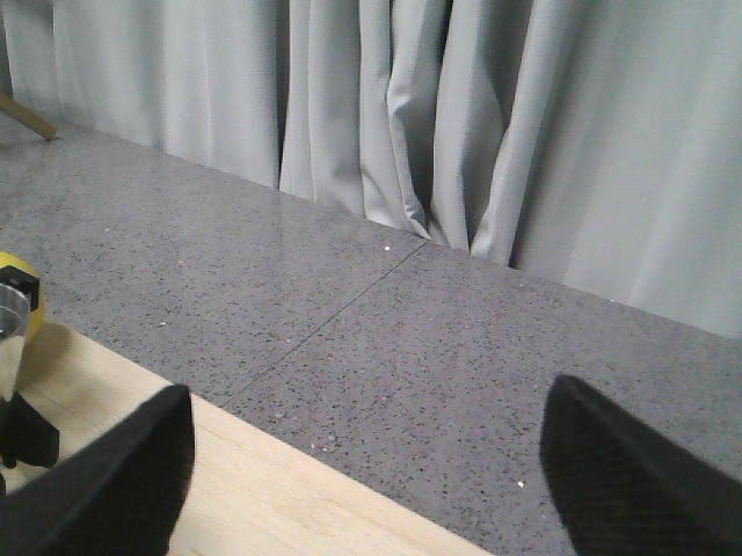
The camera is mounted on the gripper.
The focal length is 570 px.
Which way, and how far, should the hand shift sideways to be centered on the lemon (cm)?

19.2 centimetres to the left, approximately.

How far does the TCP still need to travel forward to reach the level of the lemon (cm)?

20.5 centimetres more.

